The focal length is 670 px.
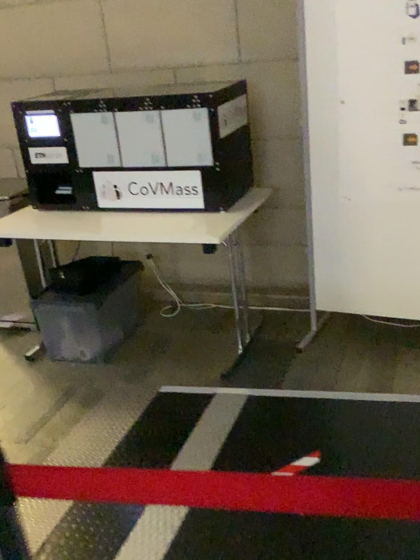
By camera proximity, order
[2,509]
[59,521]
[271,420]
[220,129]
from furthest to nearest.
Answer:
1. [220,129]
2. [271,420]
3. [59,521]
4. [2,509]

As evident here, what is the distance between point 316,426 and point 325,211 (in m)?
1.08

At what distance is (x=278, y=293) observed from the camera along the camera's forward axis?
3.79m

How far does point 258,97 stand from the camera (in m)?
3.61

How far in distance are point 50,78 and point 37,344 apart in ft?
5.24

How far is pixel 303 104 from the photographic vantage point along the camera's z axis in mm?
3158

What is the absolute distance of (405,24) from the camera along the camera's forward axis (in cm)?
265

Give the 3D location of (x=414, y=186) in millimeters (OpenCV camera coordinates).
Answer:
(878, -402, 2872)

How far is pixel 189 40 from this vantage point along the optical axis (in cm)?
363

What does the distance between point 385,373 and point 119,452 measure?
119cm

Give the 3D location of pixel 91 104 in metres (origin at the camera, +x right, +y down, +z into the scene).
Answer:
(-0.53, -0.79, 3.05)

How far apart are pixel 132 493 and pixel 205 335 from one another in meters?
2.69

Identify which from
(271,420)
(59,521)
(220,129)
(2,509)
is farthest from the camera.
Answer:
(220,129)

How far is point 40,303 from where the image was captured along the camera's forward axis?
3.33 m

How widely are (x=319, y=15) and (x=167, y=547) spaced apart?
2122mm

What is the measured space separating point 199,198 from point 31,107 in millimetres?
906

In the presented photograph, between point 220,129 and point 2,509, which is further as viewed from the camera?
point 220,129

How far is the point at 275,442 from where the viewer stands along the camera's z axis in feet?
7.85

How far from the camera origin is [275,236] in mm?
3921

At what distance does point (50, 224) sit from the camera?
3.15 meters

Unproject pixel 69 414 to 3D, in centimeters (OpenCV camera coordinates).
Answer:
(-60, 57, 286)
